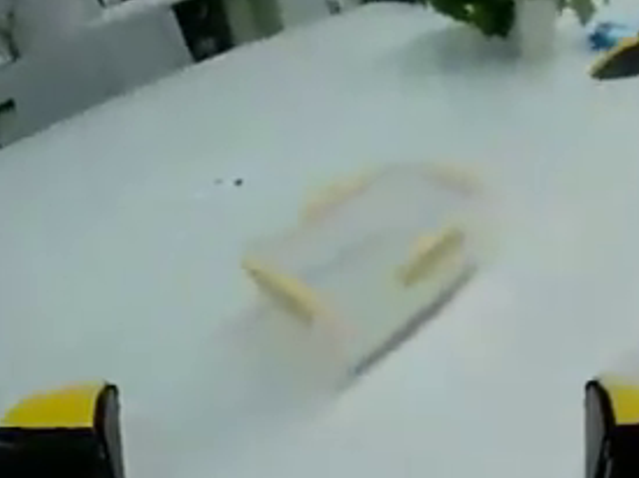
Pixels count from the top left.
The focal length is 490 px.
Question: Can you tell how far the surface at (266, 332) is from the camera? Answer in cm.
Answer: 39.0 cm.

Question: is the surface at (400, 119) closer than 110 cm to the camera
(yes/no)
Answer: Yes.

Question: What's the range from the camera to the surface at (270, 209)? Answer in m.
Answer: 0.531 m.

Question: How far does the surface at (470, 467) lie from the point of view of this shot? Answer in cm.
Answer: 26.5 cm.

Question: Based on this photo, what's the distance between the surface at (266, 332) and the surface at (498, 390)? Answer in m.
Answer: 0.183 m.

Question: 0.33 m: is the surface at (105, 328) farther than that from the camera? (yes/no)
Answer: Yes.

